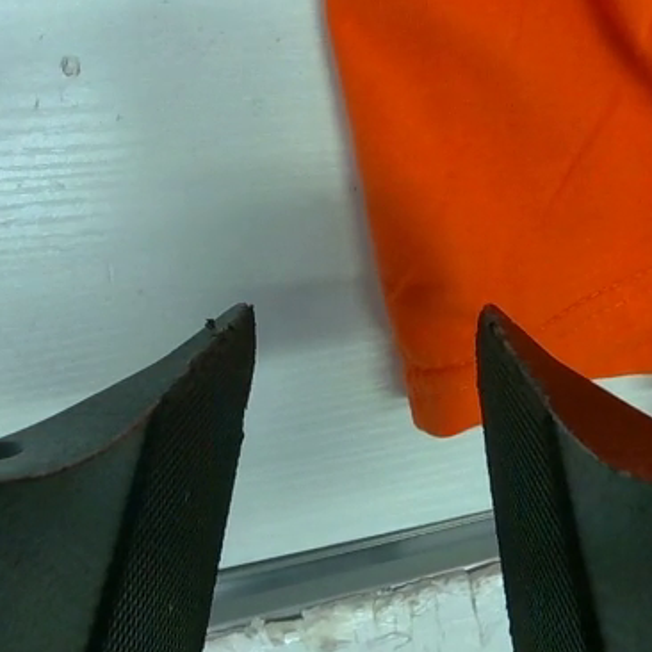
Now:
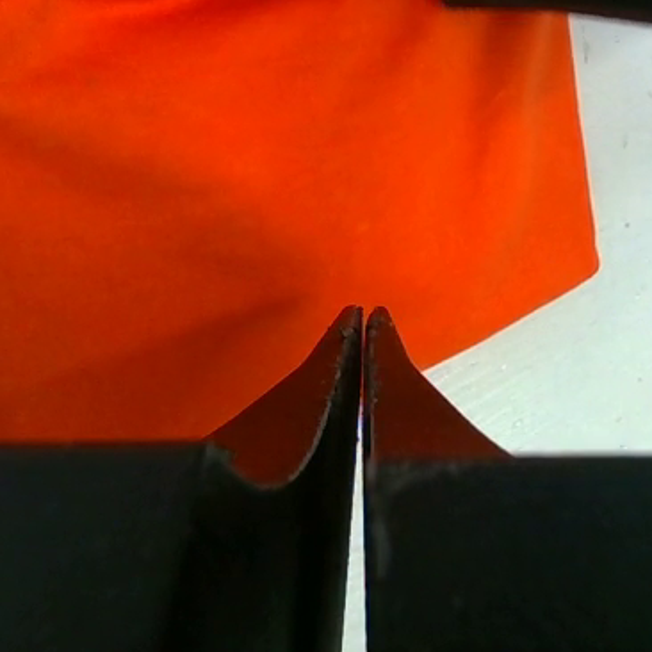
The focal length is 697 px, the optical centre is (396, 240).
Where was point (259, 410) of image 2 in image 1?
on the gripper
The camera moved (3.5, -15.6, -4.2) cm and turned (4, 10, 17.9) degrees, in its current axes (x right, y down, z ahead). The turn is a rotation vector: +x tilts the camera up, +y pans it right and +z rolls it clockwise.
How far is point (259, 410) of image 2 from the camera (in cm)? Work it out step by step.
Same point in image 1: it moves with the camera, so can't triangulate
Depth ≈ 9.2 cm
